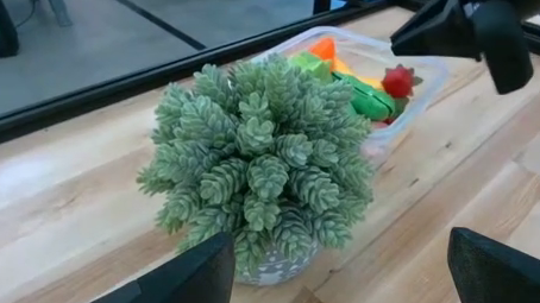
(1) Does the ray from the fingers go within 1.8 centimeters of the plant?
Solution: no
